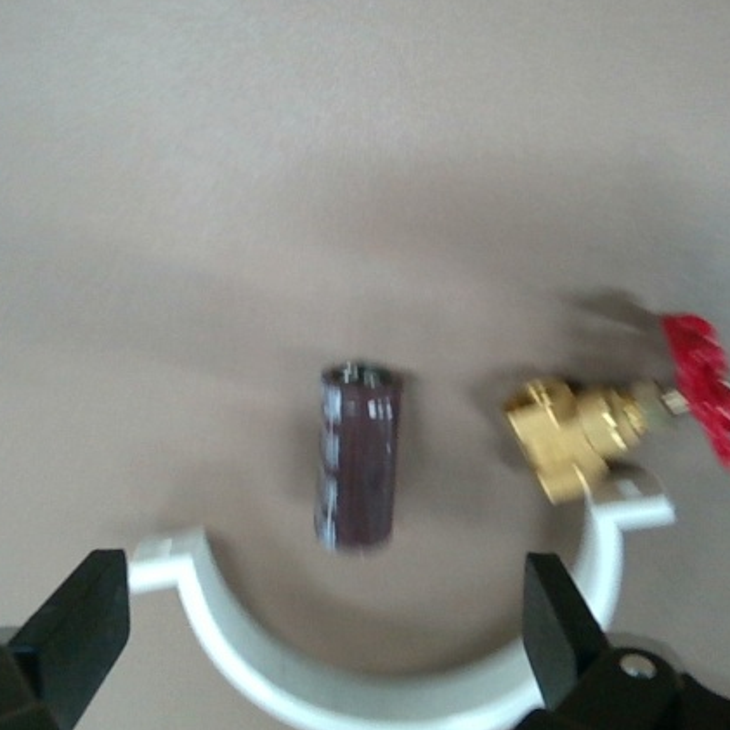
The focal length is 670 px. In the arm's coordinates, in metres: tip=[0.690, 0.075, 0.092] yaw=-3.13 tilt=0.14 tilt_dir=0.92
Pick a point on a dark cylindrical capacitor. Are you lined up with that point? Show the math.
Dark cylindrical capacitor: at (358, 455)
Going straight down, the gripper lands at: (354, 476)
Offset right in the image ≈ 0.001 m
Offset up in the image ≈ 0.008 m
Image right, in the arm's axes = (cos(yaw), sin(yaw)) = (cos(-3.13), sin(-3.13)) = (-1.000, -0.012)
Image up, in the arm's axes = (-sin(yaw), cos(yaw)) = (0.012, -1.000)
Move = offset right * image right + offset up * image up = 0.001 * (-1.000, -0.012) + 0.008 * (0.012, -1.000) = (-0.001, -0.008) m
Target = tip + move = (0.690, 0.075) + (-0.001, -0.008) = (0.689, 0.067) m
Length of the move = sqrt((-0.001)^2 + (-0.008)^2) = 0.008 m
Lined up (within 0.02 m)? 0.008 < 0.02, so yes
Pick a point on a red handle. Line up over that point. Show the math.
Red handle: at (708, 387)
Going straight down, the gripper lands at: (354, 476)
Offset right in the image ≈ 0.108 m
Offset up in the image ≈ 0.037 m
Image right, in the arm's axes = (cos(yaw), sin(yaw)) = (cos(-3.13), sin(-3.13)) = (-1.000, -0.012)
Image up, in the arm's axes = (-sin(yaw), cos(yaw)) = (0.012, -1.000)
Move = offset right * image right + offset up * image up = 0.108 * (-1.000, -0.012) + 0.037 * (0.012, -1.000) = (-0.108, -0.038) m
Target = tip + move = (0.690, 0.075) + (-0.108, -0.038) = (0.582, 0.037) m
Length of the move = sqrt((-0.108)^2 + (-0.038)^2) = 0.114 m
Lined up before the move (within 0.02 m)? 0.114 >= 0.02, so no
